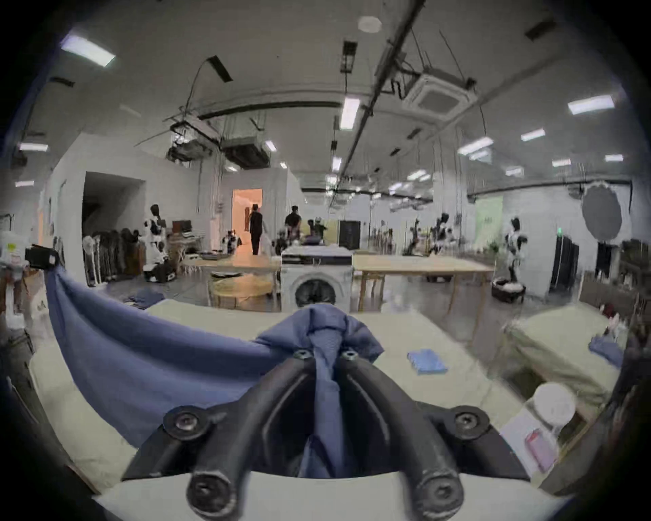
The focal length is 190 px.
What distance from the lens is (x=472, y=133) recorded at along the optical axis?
4.723 meters

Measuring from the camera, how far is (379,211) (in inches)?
318.80

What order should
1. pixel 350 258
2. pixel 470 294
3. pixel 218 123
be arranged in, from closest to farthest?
1. pixel 350 258
2. pixel 470 294
3. pixel 218 123

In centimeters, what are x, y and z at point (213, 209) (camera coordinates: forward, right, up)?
(544.3, -363.1, 167.0)

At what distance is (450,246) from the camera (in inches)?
143.83

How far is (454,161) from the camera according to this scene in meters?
5.148

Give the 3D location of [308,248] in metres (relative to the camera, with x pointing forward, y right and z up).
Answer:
(1.878, -0.163, 0.116)

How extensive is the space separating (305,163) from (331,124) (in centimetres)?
245.2

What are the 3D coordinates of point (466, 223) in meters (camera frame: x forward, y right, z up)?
(5.410, 4.846, 1.268)

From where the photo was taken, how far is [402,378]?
0.549 metres

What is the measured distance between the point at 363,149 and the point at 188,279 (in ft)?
28.474

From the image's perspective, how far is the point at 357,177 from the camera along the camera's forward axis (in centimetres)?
814.3

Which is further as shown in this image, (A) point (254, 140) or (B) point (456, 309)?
(A) point (254, 140)

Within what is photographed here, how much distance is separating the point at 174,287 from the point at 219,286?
5.959ft

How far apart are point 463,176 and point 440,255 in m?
3.933

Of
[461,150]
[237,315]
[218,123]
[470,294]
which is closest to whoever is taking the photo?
[237,315]

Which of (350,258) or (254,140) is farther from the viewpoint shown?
(254,140)

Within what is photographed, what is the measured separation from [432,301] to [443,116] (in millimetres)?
3328

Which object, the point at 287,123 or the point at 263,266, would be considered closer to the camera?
the point at 263,266

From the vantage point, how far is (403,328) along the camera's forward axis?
911mm

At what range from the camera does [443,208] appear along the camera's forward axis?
18.194ft

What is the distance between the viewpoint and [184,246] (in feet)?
12.957

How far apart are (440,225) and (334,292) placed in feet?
11.207
